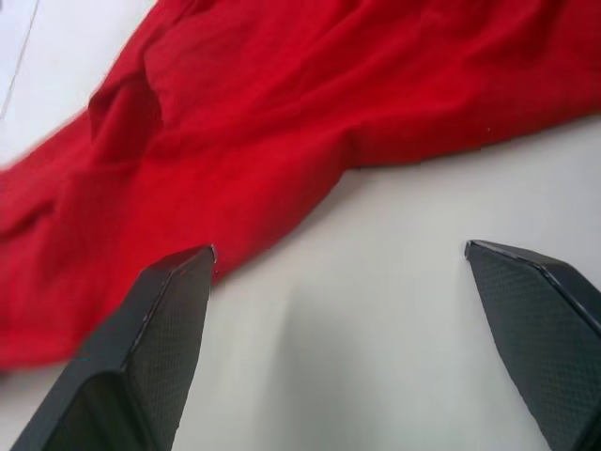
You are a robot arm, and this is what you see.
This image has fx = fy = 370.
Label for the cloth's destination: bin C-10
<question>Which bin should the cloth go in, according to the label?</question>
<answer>C-10</answer>
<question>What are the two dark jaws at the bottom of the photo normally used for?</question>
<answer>gripping and picking up objects</answer>
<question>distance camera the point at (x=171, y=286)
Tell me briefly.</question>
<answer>The camera depth at the point at (x=171, y=286) is 2.8 in.</answer>
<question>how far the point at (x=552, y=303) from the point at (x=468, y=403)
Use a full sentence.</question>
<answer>Between the point at (x=552, y=303) and the point at (x=468, y=403), the distance is 1.6 in.</answer>
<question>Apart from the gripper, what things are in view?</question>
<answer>red cloth, white surface</answer>
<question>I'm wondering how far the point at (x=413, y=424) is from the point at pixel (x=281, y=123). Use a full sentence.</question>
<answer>In the real scene, the point at pixel (x=281, y=123) and the point at (x=413, y=424) are separated by 4.3 in, point to point.</answer>
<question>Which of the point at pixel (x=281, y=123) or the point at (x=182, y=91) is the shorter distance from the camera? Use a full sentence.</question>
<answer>Comparing the point at pixel (x=281, y=123) with the point at (x=182, y=91), the nearer to the camera is the point at pixel (x=281, y=123).</answer>
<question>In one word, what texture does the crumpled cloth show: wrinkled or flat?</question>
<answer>wrinkled</answer>
